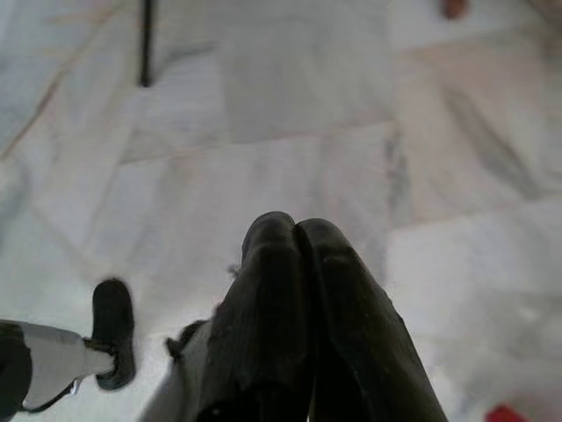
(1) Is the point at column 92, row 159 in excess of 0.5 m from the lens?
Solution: yes
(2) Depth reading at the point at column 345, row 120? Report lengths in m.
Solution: Roughly 0.667 m.
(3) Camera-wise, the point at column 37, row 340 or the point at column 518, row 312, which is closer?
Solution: The point at column 37, row 340 is in front.
